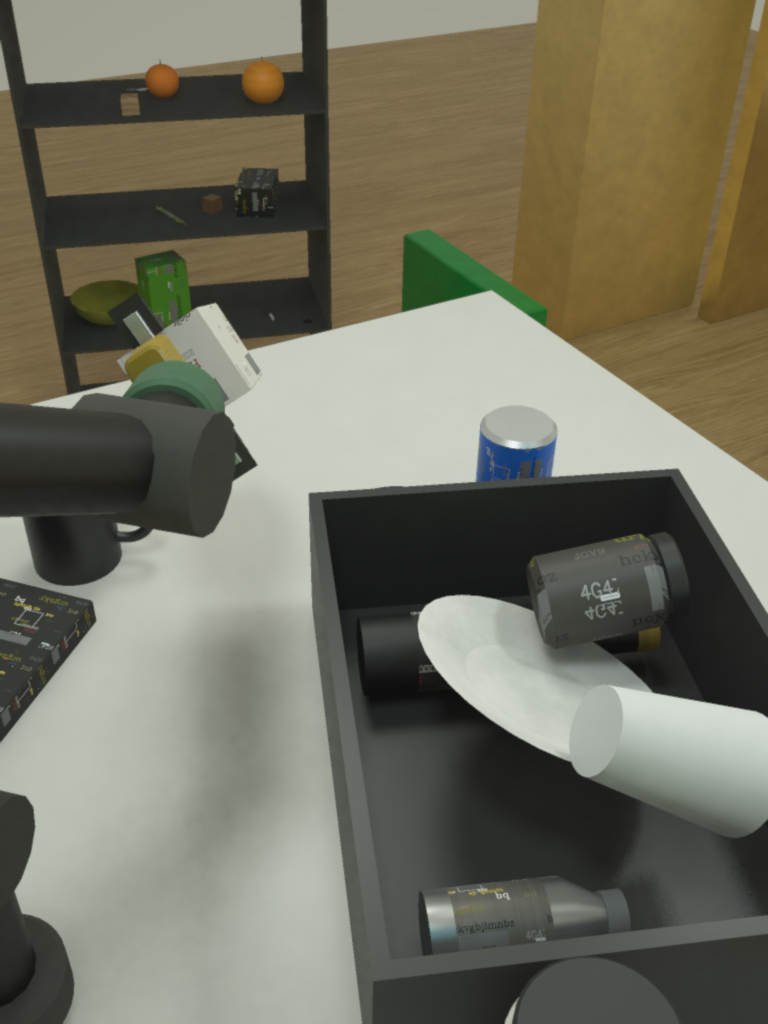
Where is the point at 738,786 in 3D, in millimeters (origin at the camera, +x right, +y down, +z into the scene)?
(199, 154, 598)

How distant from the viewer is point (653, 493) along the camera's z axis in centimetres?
86.4

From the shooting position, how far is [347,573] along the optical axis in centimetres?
87.1

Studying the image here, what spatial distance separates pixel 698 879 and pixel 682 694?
0.541 ft

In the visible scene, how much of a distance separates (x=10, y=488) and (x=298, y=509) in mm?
608

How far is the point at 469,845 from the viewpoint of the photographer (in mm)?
713

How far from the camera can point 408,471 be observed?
106.3cm

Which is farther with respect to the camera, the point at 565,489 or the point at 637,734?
the point at 565,489

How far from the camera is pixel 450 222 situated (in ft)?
11.484

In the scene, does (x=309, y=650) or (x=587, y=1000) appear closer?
(x=587, y=1000)

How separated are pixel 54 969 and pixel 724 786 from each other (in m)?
0.392

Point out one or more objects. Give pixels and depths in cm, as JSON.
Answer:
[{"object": "bottle", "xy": [516, 914], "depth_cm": 61.6}, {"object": "jar", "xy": [608, 589], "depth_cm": 73.4}]

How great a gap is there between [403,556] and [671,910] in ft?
1.095

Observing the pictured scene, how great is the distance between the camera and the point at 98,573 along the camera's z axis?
92.2 centimetres

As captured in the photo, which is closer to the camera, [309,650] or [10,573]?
[309,650]

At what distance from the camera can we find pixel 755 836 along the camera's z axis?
2.371 ft

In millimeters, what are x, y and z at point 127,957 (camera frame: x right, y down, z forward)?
(-156, 271, 649)

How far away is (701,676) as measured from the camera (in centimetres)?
82.2
